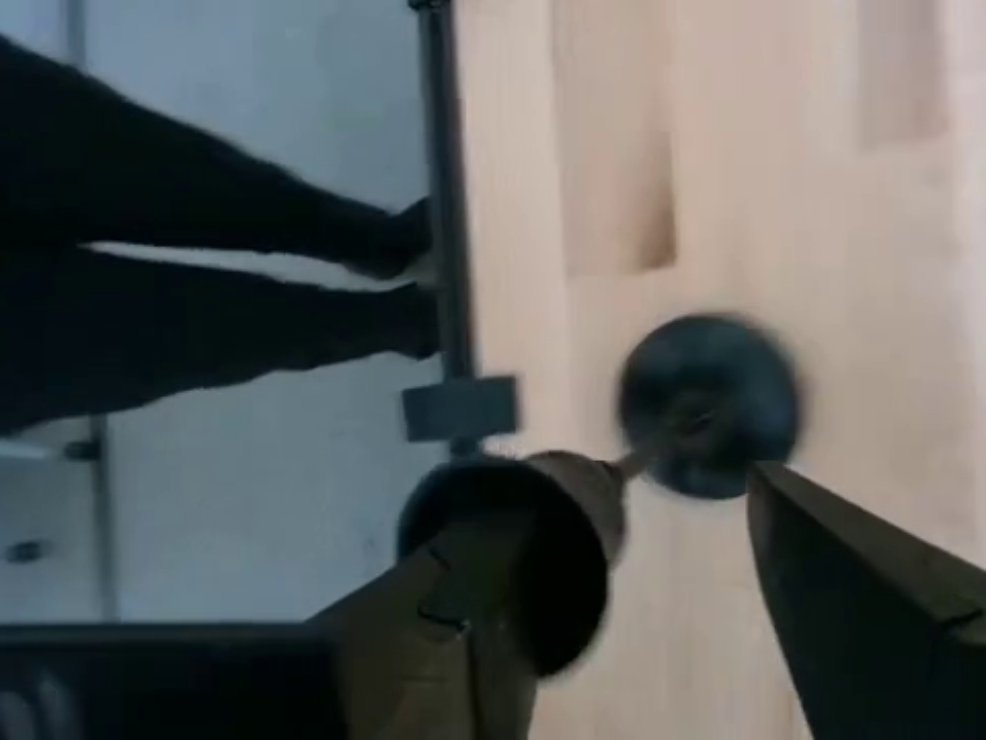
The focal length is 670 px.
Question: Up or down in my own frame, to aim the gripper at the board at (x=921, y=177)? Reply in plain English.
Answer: Go up.

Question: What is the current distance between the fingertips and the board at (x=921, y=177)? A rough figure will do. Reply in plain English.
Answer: About 173 mm.

